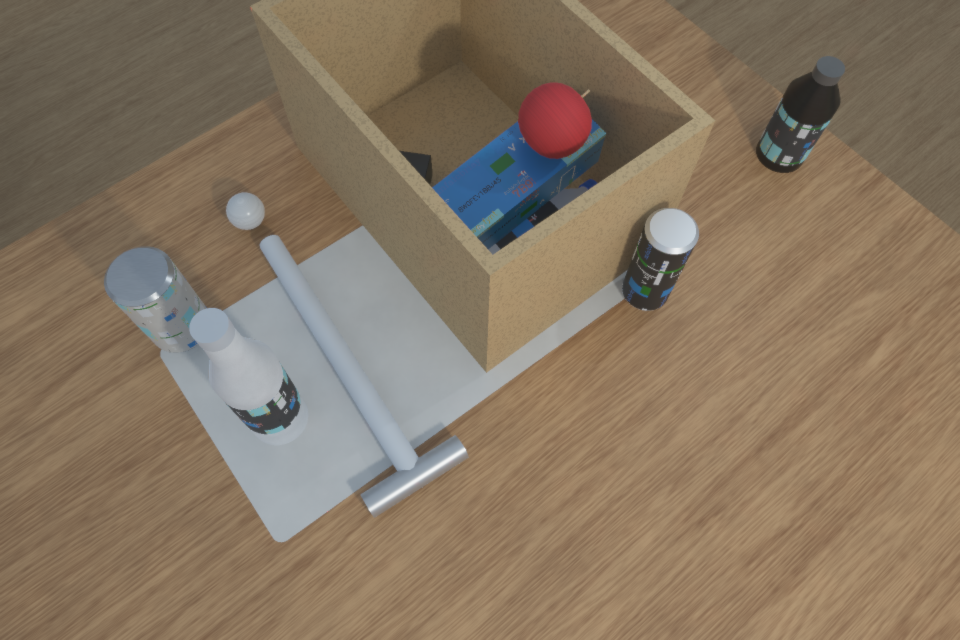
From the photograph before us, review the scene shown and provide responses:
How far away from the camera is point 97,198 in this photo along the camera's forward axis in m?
0.904

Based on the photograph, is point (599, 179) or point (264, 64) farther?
point (264, 64)

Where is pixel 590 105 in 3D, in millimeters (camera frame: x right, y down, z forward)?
(119, -230, 806)

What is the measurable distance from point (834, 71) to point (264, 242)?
2.127ft

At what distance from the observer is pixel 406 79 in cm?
95.1

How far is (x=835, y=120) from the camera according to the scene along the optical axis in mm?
1790

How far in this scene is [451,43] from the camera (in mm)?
955

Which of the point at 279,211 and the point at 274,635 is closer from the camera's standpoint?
the point at 274,635

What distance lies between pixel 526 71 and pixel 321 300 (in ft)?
1.165

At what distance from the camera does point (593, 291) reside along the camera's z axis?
84.2 centimetres

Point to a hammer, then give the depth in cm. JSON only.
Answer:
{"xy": [363, 393], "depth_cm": 77.4}

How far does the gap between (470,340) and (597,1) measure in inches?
22.09

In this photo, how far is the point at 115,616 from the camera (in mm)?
706

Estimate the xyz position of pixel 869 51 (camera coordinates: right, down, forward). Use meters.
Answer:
(0.976, -0.673, 1.883)

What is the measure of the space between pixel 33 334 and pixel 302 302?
0.986 ft

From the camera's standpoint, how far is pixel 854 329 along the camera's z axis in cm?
83.6

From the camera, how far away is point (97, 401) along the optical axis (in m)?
0.795

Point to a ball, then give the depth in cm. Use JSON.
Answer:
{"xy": [245, 211], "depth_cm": 85.2}

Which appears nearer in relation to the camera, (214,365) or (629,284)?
(214,365)
